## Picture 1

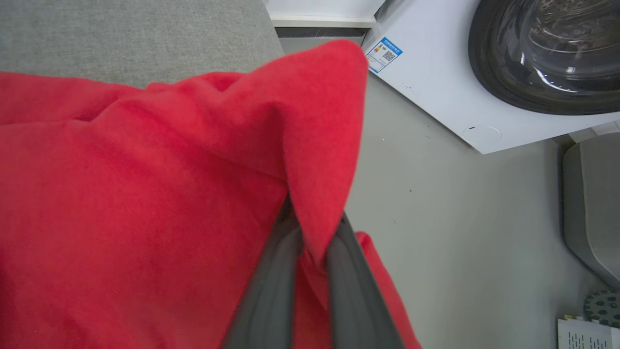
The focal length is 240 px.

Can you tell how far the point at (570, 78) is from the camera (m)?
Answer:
0.45
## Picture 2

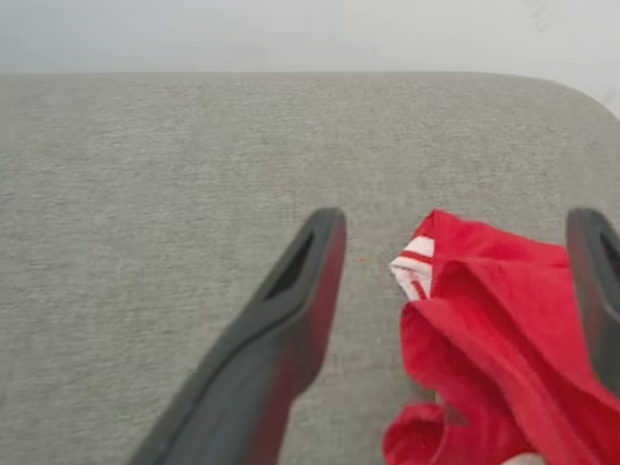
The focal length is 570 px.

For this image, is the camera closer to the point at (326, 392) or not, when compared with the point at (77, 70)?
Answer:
Yes.
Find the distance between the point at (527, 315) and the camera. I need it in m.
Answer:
0.17
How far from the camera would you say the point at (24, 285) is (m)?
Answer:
0.24
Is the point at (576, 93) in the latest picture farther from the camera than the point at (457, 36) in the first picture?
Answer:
No.
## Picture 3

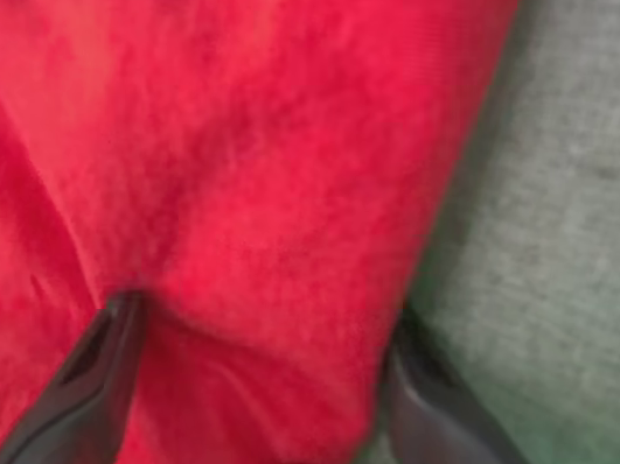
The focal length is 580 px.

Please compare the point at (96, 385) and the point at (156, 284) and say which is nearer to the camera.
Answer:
point at (96, 385)
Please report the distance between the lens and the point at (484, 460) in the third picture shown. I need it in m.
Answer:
0.07
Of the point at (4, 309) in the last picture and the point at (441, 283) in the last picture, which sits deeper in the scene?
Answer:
point at (4, 309) in the last picture
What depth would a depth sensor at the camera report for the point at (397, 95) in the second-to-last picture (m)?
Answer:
0.36
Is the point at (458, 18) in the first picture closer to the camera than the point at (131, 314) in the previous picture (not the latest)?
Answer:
No.
